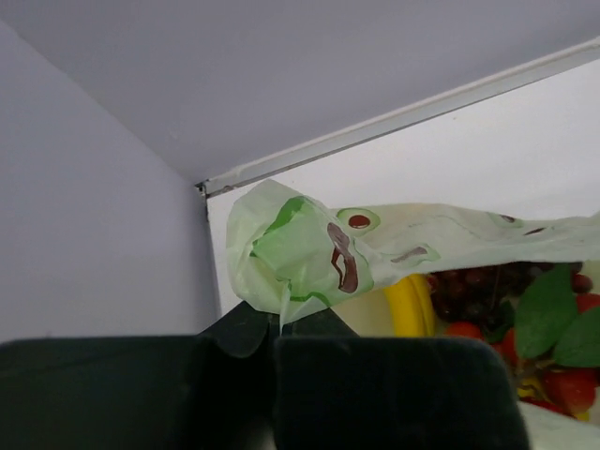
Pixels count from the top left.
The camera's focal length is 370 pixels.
What's the distance to the surface at (157, 143) from the camera position? [inches] Number only.
19.8

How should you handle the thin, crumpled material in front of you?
Grip it securely but move slowly, so it doesn't tear or snag.

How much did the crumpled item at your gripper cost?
I can't tell from a photo.

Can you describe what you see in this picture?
A crumpled, pale, thin sheet with an avocado print is at my dark gripper, with a white surface and colorful fruit imagery behind it.

